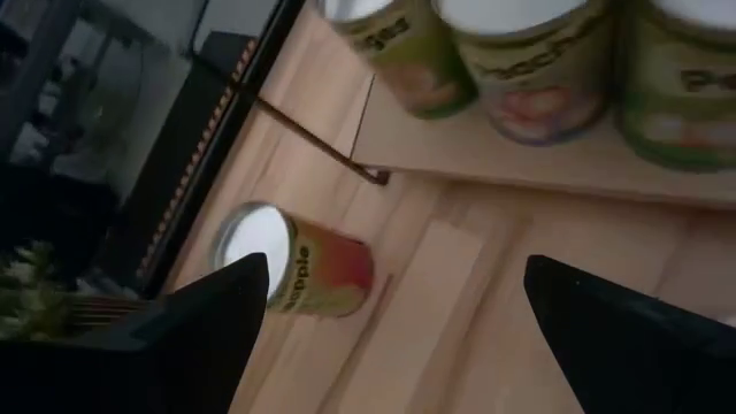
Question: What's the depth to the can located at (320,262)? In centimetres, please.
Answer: 23.2 centimeters

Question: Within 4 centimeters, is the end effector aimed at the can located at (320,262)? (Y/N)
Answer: N

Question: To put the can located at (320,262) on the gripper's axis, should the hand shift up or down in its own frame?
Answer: down

